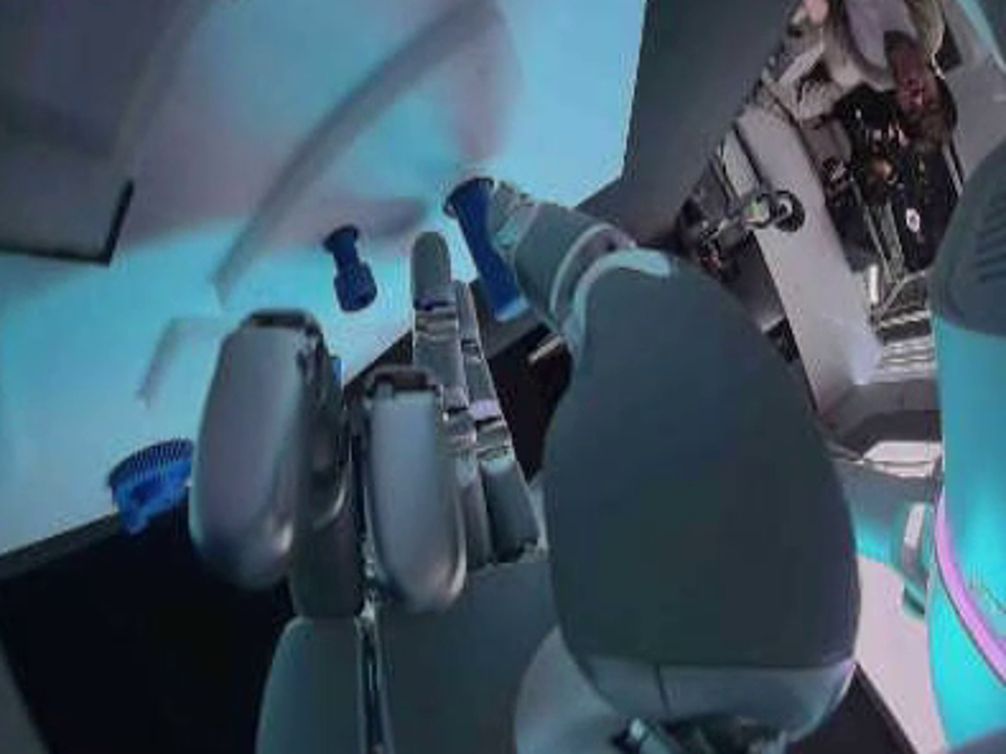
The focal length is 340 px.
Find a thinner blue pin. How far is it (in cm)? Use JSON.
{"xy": [355, 289], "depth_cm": 9.6}
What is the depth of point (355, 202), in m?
0.091
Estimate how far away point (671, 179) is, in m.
0.302
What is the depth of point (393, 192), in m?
0.100
